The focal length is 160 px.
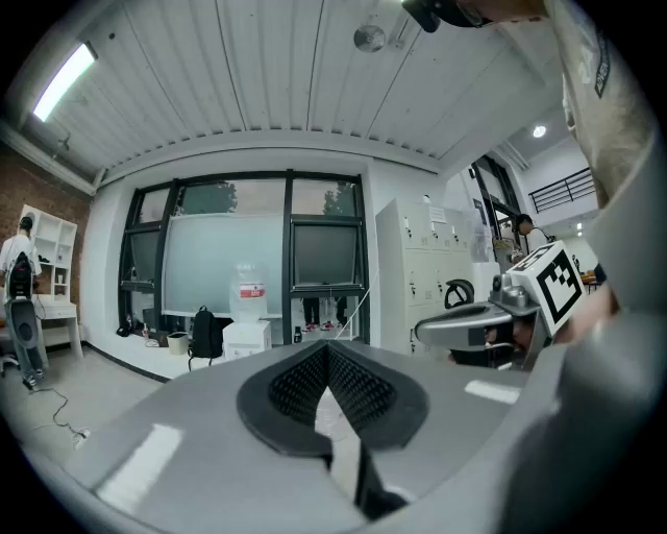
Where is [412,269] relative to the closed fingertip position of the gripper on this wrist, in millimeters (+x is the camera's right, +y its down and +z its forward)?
(637, -13, 1043)

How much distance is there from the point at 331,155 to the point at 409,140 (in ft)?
3.592

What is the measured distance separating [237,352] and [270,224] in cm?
138.9

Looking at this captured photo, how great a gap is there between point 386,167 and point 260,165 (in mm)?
1620

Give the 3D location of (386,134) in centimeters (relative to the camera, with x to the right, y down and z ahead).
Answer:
(71.4, -166.4, 160.1)

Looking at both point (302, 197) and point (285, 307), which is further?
point (302, 197)

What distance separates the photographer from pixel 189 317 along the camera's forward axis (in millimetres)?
1550

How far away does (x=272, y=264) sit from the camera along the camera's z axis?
5.721ft

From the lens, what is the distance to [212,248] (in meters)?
1.630

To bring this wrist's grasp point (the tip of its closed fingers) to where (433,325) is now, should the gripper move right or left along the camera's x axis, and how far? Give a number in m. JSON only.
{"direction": "right", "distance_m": 0.104}

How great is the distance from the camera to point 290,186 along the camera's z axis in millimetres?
1800

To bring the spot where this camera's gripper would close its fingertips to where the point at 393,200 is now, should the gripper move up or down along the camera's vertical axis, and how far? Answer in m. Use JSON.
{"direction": "up", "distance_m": 0.614}

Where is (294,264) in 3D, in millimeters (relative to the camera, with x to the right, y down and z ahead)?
(-407, 0, 1766)

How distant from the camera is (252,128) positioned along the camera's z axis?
141.8 centimetres

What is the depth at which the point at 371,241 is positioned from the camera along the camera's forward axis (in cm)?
173.9

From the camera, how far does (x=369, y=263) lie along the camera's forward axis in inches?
71.20

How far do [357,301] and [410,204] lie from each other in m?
1.274

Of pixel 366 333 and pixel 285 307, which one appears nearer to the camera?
pixel 285 307

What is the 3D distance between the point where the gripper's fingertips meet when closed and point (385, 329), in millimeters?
1515

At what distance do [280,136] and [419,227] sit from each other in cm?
180.8

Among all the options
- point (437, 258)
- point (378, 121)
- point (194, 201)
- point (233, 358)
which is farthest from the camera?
point (194, 201)

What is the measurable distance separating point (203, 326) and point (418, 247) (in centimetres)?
218.7

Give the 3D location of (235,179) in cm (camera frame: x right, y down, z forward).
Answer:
(-127.1, -113.2, 176.9)

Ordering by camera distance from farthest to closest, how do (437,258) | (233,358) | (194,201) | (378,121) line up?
(194,201)
(378,121)
(437,258)
(233,358)

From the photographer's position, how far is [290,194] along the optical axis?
1785mm

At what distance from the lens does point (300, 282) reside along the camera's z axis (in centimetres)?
180.6

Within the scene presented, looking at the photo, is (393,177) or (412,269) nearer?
(412,269)
